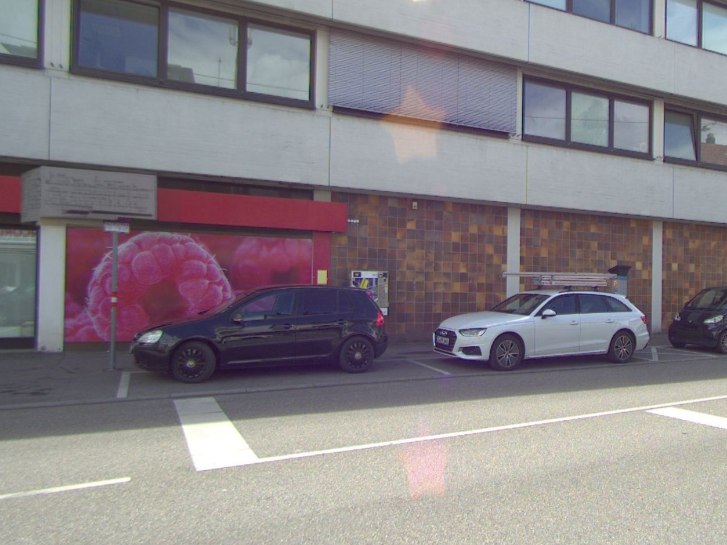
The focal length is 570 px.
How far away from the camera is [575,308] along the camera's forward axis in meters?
10.8

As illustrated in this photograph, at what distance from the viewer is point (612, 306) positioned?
11196 millimetres

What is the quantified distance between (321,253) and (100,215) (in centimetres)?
479

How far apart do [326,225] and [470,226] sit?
3.93 metres

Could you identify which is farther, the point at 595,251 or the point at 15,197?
the point at 595,251

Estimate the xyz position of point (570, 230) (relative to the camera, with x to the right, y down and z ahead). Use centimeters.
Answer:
(589, -116, 1571)

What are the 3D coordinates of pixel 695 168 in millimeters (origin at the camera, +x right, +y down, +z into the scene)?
(10265, -3116, 16528)

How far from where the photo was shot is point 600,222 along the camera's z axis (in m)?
16.1

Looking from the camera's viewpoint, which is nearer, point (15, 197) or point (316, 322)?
point (316, 322)

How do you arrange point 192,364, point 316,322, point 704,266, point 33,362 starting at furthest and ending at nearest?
point 704,266 → point 33,362 → point 316,322 → point 192,364

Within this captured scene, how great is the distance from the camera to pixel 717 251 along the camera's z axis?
17.6m

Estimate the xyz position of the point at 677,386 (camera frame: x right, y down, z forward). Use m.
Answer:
(4.63, 1.62, 7.87)

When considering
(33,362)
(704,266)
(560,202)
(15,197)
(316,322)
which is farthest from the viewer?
(704,266)

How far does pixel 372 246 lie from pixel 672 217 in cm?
1005

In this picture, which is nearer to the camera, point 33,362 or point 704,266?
point 33,362

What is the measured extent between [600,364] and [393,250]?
574cm

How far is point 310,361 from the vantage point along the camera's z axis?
10619mm

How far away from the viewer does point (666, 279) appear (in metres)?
16.9

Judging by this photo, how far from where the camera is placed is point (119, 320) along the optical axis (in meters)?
12.4

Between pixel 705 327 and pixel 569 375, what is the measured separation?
5.80 metres

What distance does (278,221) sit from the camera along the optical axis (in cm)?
1299

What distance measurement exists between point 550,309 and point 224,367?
19.4 ft

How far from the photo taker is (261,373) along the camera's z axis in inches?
370
